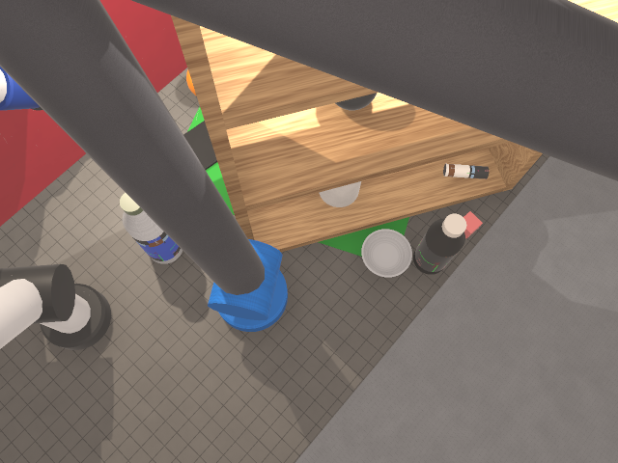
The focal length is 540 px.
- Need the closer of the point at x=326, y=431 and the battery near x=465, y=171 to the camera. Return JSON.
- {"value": "battery near x=465, y=171"}
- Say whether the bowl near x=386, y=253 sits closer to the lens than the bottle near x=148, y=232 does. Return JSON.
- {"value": false}
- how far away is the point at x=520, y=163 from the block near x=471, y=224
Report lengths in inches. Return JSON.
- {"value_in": 4.7}
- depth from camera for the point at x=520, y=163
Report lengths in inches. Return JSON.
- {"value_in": 32.7}
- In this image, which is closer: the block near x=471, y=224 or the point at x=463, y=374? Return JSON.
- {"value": "block near x=471, y=224"}
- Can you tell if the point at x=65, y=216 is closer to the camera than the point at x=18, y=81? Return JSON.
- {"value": false}
